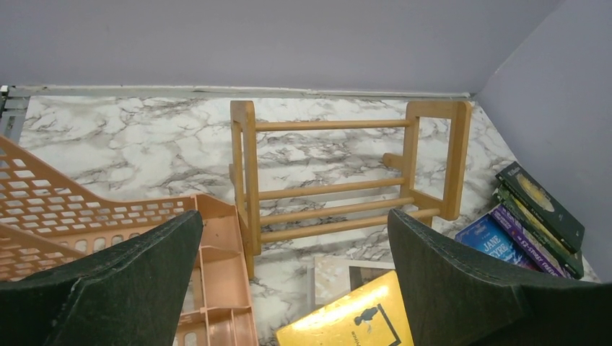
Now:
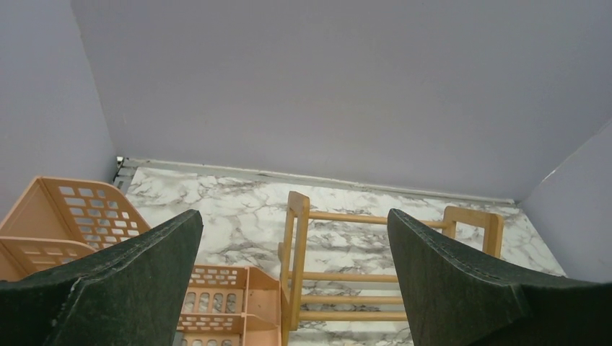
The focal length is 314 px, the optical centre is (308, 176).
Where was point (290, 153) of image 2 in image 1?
[227, 60]
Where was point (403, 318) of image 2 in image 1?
[372, 224]
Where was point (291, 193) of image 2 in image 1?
[232, 103]
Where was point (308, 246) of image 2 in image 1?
[262, 164]
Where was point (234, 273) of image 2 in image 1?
[180, 204]
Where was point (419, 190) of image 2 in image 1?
[376, 91]
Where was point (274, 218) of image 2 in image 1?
[220, 138]
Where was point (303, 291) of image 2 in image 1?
[263, 212]
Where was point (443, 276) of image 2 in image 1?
on the gripper
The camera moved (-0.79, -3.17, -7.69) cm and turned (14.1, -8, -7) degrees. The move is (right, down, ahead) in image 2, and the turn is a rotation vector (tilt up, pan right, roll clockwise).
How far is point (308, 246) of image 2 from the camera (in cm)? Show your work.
Same point in image 1: (262, 164)
Lens distortion: small
Corrected for the turn = (262, 164) rotated by (-14.1, 8, 7) degrees = (303, 239)
Parallax in y = 239 - 246 = -7 px, too small to triangulate
Depth by eye: about 69.4 cm
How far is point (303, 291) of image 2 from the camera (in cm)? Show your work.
Same point in image 1: (263, 212)
Lens distortion: small
Corrected for the turn = (263, 212) rotated by (-14.1, 8, 7) degrees = (297, 290)
Parallax in x = 297 - 303 = -6 px, too small to triangulate
Depth by eye: about 61.7 cm
